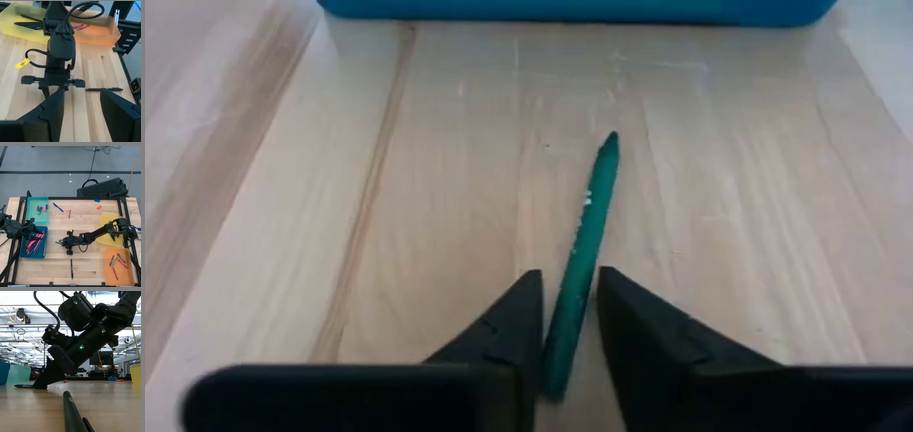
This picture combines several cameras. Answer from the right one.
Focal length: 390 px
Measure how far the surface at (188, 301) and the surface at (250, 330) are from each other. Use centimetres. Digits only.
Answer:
2
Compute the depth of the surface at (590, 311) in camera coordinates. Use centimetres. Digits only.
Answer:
8
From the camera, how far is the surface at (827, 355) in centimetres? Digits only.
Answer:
8
